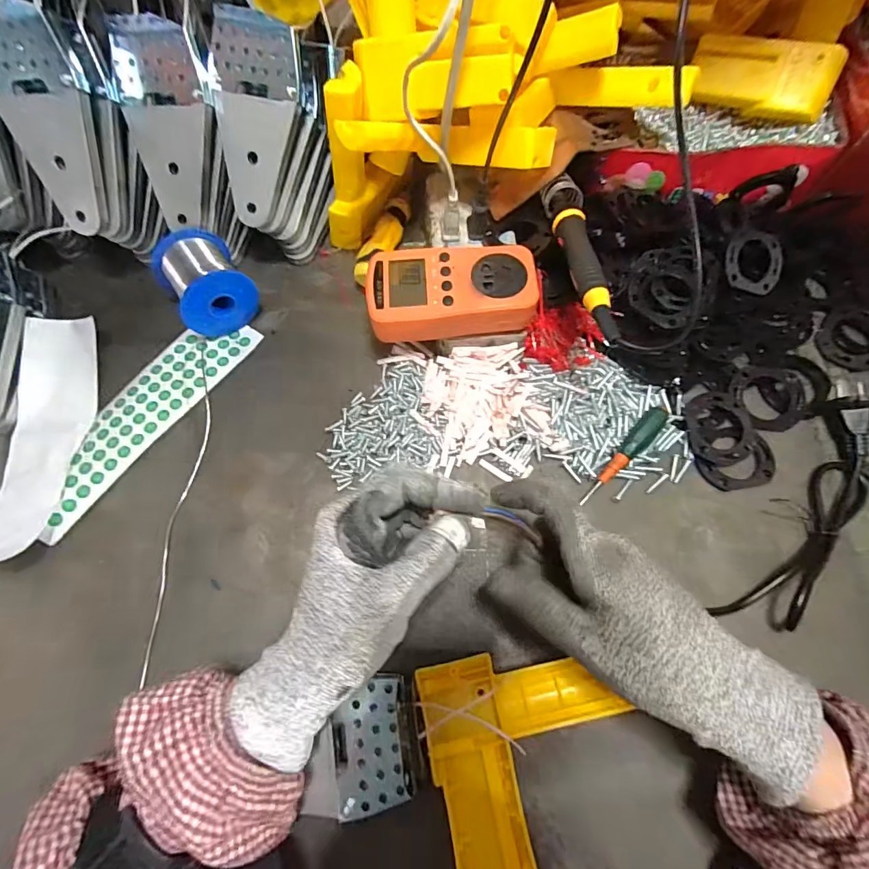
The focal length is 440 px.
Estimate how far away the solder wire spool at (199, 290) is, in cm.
37.7
